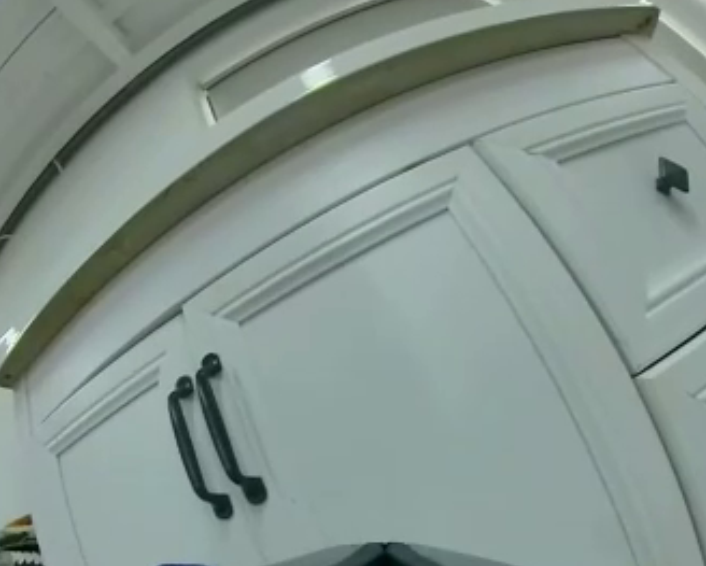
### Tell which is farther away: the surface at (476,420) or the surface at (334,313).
surface at (334,313)

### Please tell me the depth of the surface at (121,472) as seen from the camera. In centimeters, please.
24.2

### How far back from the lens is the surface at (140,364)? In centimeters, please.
27.7

